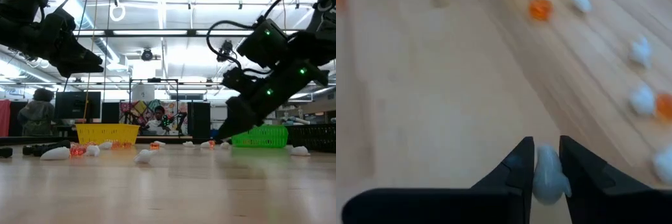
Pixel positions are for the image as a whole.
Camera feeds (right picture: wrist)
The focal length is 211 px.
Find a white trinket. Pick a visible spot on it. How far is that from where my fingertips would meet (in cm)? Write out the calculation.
Where the fingertips would meet: at (545, 143), depth: about 10.9 cm
White trinket: at (547, 175), depth: about 8.9 cm
Forward = object depth - fingertip depth = 8.9 - 10.9 = -2.0 cm
Right of the fingertips: about -0.1 cm
Down from the fingertips: about 1.0 cm
Distance = sqrt(forward^2 + right^2 + down^2) = sqrt((-2.0)^2 + (-0.1)^2 + 1.0^2) = 2.2 cm
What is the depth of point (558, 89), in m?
0.162
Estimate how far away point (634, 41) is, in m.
0.202
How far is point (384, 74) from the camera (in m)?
0.155
